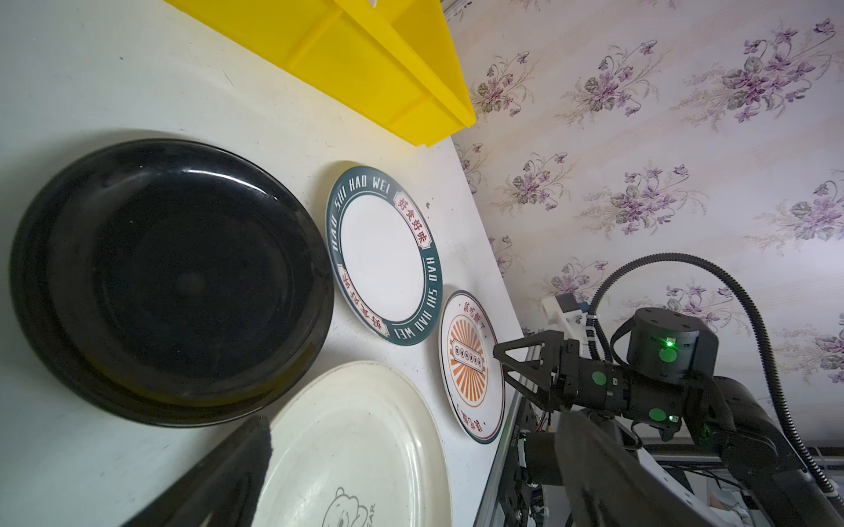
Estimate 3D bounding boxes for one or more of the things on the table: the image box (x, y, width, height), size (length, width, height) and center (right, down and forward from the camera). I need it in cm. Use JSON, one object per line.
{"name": "black plate", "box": [10, 140, 324, 286], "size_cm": [14.2, 14.1, 1.9], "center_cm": [-11.9, 0.7, 17.3]}

